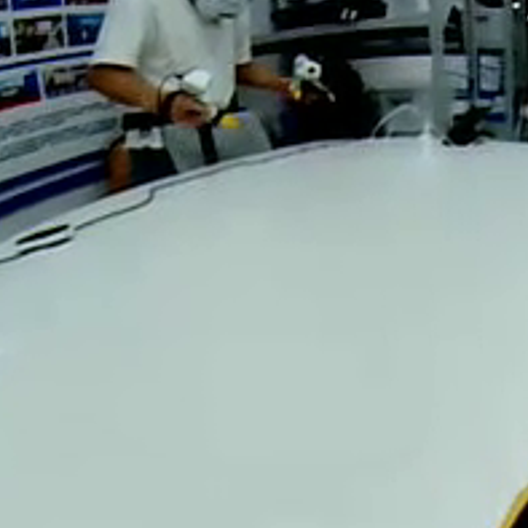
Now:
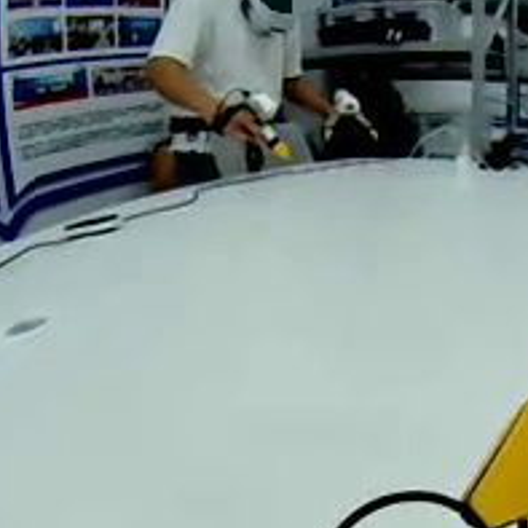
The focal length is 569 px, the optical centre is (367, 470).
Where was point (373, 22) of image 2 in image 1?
[327, 3]
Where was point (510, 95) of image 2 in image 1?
[471, 67]
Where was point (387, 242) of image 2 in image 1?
[350, 238]
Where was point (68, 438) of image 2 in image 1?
[11, 509]
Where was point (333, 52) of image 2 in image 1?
[287, 35]
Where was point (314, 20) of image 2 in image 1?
[267, 3]
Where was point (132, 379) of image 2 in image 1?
[78, 429]
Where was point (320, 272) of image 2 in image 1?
[278, 280]
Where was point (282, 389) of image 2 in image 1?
[238, 436]
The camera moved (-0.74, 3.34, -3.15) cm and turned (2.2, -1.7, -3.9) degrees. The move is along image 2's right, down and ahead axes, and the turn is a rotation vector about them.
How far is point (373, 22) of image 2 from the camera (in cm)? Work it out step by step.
Same point in image 1: (327, 3)
Lens distortion: too large to triangulate
Depth by eye ~ 197.8 cm
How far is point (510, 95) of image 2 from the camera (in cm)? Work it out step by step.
Same point in image 1: (471, 67)
Lens distortion: too large to triangulate
Depth by eye ~ 255.9 cm
